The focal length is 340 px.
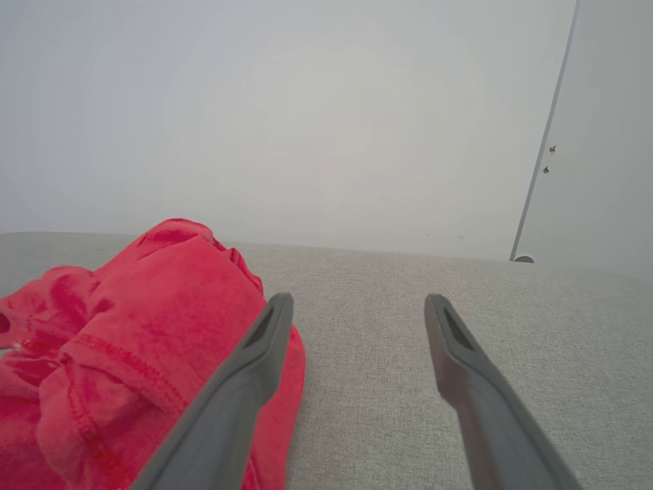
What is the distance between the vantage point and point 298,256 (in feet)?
1.437

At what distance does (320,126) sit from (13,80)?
0.567 metres

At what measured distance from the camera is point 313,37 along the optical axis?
523mm

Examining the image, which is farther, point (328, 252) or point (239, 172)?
point (239, 172)

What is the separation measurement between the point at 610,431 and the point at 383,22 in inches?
21.83

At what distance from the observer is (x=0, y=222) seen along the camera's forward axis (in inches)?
30.83

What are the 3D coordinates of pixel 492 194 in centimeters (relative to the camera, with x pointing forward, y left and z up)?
(58.1, -29.8, 8.9)

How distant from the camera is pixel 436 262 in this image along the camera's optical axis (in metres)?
0.427

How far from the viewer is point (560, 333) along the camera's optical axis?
0.292 m

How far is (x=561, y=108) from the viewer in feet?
1.791

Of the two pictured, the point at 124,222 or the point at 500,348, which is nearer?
the point at 500,348

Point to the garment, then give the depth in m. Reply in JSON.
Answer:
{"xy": [117, 361], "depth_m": 0.146}

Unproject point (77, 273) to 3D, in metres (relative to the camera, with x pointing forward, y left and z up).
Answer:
(0.213, 0.149, -0.017)

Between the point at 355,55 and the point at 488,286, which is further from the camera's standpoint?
the point at 355,55

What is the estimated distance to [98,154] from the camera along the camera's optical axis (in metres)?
0.669

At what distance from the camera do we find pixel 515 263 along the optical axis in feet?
1.394

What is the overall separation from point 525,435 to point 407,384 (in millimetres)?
200

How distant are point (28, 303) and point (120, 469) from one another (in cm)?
13.5
